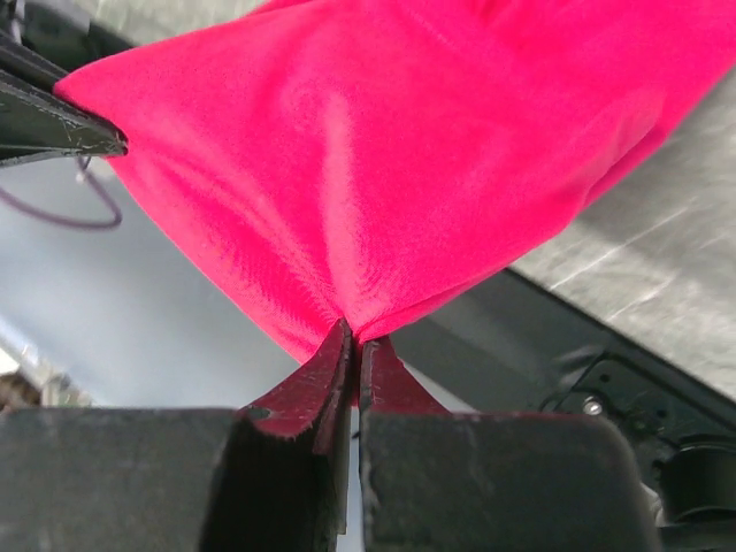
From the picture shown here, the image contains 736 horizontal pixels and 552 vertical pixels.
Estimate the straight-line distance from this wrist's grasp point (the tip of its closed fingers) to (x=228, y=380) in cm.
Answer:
39.9

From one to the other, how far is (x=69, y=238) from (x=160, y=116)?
19.53 inches

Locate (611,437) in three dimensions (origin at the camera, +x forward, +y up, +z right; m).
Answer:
(0.033, -0.012, 0.017)

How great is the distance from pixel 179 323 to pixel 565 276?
1.342ft

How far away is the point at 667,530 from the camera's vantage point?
0.221 m

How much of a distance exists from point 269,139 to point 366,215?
4.8cm

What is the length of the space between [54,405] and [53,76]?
0.649 meters

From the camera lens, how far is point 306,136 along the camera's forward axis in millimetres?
159

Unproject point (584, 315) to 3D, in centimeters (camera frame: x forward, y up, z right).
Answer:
(30.4, -2.8, 14.0)

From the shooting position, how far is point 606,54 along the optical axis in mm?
225

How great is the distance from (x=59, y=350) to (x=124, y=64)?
64.2 cm

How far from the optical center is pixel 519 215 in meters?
0.150

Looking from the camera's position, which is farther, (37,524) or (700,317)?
(700,317)

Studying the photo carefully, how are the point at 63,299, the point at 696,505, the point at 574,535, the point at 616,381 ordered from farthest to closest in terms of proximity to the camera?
the point at 63,299
the point at 616,381
the point at 696,505
the point at 574,535

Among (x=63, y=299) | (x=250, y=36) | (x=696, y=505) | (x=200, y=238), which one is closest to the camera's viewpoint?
(x=200, y=238)

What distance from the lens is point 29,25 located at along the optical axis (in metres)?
0.386

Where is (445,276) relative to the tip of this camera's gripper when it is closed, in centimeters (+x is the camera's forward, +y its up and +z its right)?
(-1.5, 1.8, 2.6)

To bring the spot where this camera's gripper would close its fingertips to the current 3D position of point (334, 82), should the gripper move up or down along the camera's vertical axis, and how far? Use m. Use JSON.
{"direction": "up", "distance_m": 0.092}

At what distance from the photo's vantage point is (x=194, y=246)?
160mm

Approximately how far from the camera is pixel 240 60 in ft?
0.563

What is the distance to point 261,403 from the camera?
82 mm

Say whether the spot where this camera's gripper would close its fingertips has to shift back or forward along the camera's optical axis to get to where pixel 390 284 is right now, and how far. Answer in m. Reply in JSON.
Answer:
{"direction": "back", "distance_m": 0.020}

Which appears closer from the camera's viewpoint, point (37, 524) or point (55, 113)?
point (37, 524)

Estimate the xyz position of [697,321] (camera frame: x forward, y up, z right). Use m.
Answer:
(0.275, -0.029, 0.197)

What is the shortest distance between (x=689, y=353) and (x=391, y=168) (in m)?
0.248

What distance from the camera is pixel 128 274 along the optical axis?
524 mm

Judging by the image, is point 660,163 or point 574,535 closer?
point 574,535
